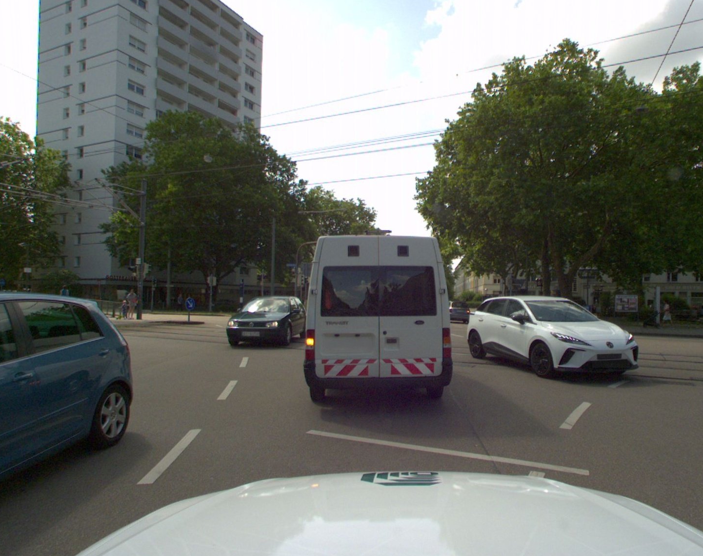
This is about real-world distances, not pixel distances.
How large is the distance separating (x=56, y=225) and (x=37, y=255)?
7.52m

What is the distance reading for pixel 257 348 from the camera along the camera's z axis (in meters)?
13.2

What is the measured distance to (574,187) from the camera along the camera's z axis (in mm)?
28102

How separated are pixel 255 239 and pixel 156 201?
1153 cm

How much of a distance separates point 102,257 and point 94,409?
62.5 meters

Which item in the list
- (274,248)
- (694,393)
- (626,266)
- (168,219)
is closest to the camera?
(694,393)

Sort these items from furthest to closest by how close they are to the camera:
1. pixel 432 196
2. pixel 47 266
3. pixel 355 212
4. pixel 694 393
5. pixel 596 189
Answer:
pixel 355 212 → pixel 47 266 → pixel 432 196 → pixel 596 189 → pixel 694 393

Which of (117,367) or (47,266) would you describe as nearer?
(117,367)

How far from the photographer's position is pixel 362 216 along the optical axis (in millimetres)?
77688

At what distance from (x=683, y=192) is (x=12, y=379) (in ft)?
100

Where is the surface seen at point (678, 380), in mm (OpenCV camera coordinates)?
(5937, 1819, 8016)

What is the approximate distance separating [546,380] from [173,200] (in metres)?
42.7

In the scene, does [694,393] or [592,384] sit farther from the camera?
[592,384]

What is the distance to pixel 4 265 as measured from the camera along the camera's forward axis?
56897mm

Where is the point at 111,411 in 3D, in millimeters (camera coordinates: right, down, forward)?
(-2361, 1318, 4913)

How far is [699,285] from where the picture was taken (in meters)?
67.6

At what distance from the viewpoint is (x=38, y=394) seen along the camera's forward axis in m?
3.91

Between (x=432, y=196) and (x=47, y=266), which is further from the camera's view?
(x=47, y=266)

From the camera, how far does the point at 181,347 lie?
13744 millimetres

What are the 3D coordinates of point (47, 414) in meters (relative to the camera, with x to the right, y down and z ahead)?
(-2.43, 1.09, 4.04)

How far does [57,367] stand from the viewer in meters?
4.23

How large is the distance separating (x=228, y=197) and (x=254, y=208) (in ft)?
11.8

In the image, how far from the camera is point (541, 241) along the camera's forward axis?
45.1m
